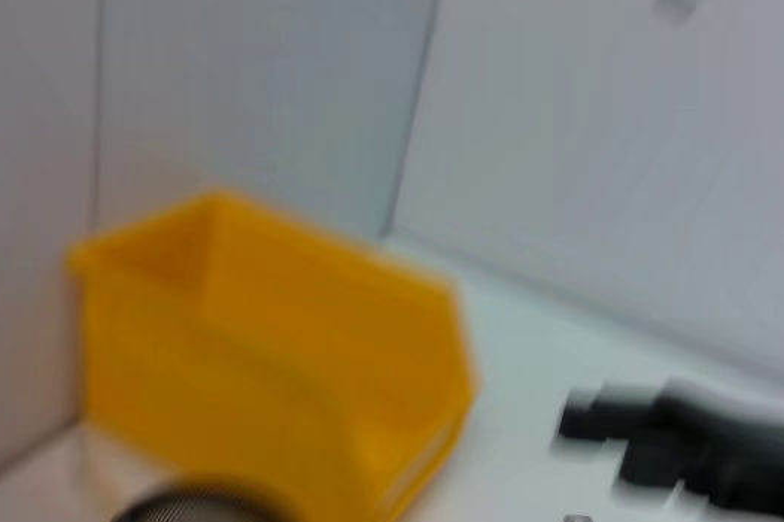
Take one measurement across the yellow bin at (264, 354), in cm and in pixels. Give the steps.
Real size ≈ 24.7 cm
Opposite edges: (73, 253), (450, 448)
Size in pixels = √((450 - 73)² + (448 - 253)²) = 424 px
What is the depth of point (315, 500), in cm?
49.4
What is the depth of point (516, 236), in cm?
84.3
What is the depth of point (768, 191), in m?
0.73
